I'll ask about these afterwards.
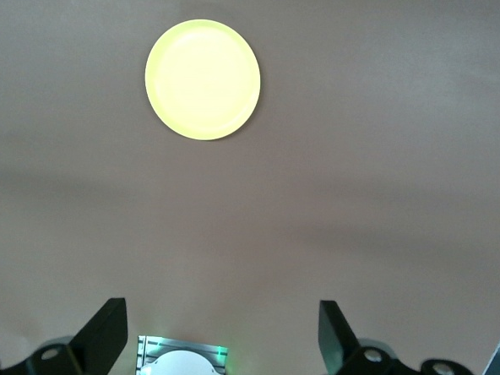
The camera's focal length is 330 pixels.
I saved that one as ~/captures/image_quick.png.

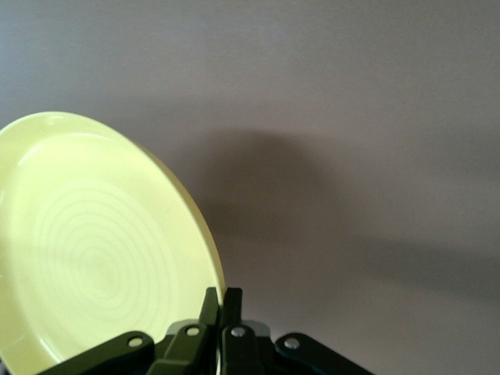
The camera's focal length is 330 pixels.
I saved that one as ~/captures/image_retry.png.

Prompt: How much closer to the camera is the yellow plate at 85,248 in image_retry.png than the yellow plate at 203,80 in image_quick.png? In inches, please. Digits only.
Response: 13.8

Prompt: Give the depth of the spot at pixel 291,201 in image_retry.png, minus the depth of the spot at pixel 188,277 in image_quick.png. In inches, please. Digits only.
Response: -15.0

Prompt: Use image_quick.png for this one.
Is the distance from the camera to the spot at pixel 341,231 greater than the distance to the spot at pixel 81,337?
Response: Yep

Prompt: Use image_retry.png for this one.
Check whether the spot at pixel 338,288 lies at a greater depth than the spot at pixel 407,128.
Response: Yep

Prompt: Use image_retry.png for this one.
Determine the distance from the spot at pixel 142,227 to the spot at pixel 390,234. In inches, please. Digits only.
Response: 7.2

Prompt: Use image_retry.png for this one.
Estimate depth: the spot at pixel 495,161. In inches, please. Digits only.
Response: 8.4

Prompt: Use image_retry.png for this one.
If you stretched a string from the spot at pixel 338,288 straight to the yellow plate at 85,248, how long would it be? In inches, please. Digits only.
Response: 8.0

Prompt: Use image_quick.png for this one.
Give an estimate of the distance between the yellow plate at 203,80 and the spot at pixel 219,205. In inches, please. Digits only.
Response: 8.7

